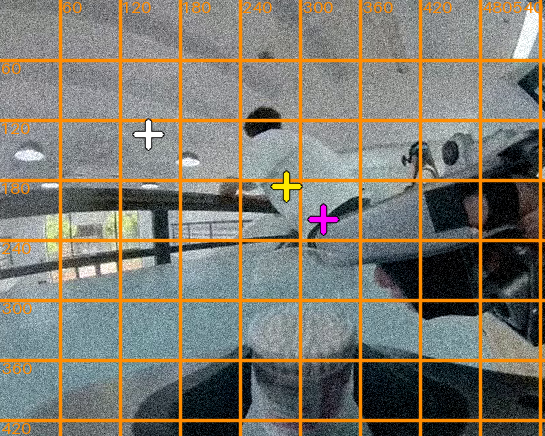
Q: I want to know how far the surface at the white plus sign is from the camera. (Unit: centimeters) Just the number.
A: 487.6
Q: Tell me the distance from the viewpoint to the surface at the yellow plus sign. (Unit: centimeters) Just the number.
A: 95.9
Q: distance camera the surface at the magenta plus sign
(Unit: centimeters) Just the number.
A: 85.7
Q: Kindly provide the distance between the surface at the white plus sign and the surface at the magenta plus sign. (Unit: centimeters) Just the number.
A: 581.5
